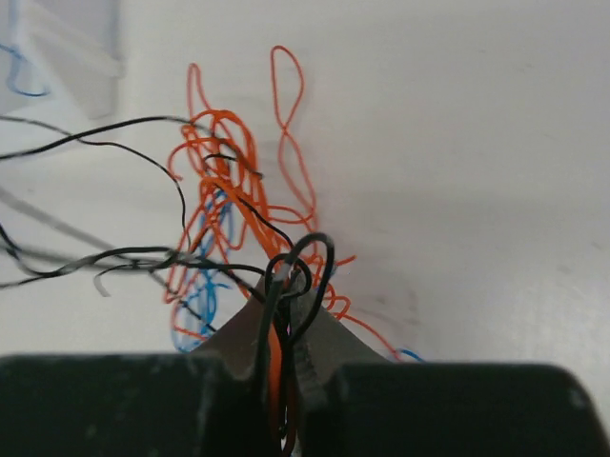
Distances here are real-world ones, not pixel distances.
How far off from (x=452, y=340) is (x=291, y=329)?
145 millimetres

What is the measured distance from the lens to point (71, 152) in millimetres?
327

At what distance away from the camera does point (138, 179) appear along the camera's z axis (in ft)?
0.975

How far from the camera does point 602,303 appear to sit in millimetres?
189

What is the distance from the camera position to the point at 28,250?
1.086 ft

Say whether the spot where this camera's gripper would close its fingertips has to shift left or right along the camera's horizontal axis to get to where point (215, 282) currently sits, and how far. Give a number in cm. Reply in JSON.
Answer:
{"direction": "left", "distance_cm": 5.0}

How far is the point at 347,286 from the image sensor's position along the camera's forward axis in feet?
0.760

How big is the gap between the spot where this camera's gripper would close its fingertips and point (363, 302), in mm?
90

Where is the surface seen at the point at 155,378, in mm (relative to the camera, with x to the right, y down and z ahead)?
(-12, 12, 31)

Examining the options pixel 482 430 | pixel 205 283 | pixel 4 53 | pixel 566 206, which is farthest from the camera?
pixel 4 53

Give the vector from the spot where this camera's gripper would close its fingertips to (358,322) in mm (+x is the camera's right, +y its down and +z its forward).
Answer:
(36, 32, 77)

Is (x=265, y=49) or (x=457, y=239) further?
(x=265, y=49)

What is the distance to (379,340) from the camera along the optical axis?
0.221 meters

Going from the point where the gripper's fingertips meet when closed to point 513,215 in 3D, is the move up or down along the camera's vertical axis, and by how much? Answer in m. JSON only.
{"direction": "up", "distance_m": 0.026}

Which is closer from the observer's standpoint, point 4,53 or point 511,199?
point 511,199

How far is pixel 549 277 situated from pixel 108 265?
0.279m

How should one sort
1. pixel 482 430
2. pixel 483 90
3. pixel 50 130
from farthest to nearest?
pixel 50 130
pixel 483 90
pixel 482 430

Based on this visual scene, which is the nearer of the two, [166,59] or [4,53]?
[166,59]

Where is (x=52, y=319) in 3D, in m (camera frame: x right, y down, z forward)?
(-0.197, 0.071, 0.311)

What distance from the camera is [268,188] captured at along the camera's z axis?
25.8 cm

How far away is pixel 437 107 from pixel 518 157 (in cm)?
4.9

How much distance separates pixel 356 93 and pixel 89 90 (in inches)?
7.48

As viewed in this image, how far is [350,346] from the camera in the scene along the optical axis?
0.081 meters

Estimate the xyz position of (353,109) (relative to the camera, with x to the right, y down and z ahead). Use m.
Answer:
(0.028, -0.070, 0.244)

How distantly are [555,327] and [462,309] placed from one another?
0.040m

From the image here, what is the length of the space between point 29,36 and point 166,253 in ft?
0.517

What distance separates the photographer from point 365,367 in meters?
0.032
